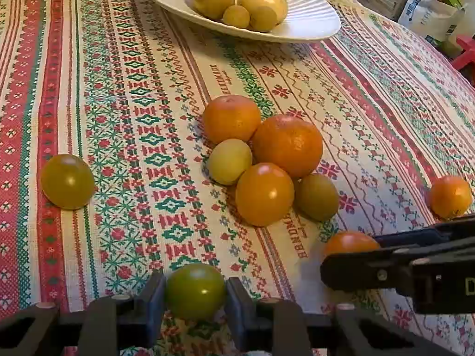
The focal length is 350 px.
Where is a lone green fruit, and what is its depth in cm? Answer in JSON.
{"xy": [68, 181], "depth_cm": 16.1}
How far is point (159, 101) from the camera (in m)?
0.225
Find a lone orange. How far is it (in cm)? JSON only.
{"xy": [450, 196], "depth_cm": 20.1}
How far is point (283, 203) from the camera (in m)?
0.171
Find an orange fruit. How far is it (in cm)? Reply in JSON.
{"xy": [348, 243], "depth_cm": 15.1}
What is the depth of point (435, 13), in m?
1.151
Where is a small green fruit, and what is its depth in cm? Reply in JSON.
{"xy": [194, 290], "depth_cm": 13.0}
